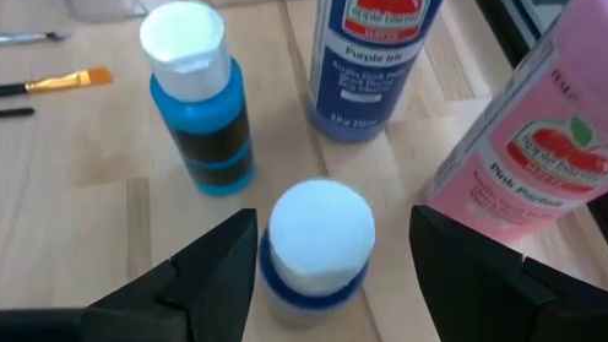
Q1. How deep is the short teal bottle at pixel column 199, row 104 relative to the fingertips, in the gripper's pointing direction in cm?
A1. Roughly 4.3 centimetres

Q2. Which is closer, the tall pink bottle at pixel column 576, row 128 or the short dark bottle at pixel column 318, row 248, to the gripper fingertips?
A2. The short dark bottle

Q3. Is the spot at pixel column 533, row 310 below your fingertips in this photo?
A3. Yes

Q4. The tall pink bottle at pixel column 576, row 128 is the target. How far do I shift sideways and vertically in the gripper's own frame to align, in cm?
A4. Right: 6.2 centimetres / up: 2.7 centimetres

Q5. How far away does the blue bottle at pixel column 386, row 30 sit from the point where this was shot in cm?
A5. Roughly 14.7 centimetres

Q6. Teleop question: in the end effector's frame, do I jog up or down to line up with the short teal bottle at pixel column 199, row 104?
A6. Up

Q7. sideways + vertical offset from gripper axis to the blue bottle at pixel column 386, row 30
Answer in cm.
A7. Right: 2.0 centimetres / up: 4.9 centimetres

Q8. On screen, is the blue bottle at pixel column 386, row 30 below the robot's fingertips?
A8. No

